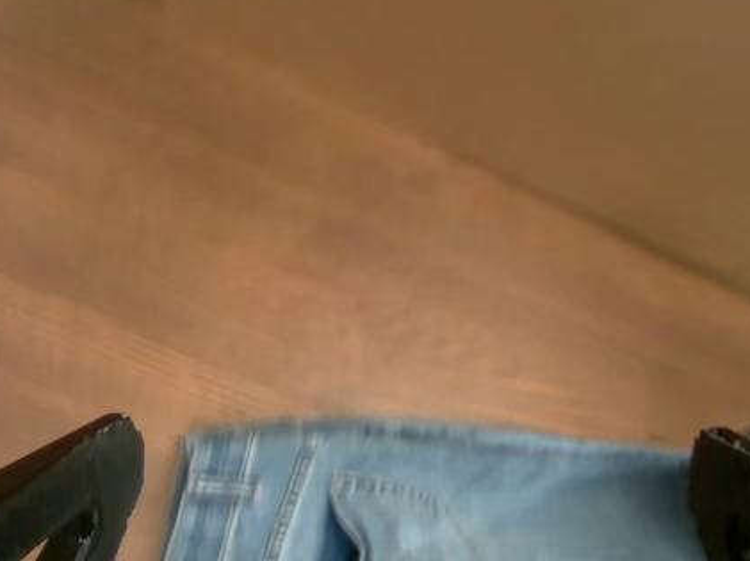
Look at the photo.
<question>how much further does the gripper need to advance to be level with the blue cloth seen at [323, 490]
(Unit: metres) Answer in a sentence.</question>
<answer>The approach-axis offset between the TCP and the blue cloth seen at [323, 490] is 0.275 metres.</answer>
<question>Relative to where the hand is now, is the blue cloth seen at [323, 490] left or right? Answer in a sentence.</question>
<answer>To bring the tool in line with the blue cloth seen at [323, 490], nudge it left.</answer>
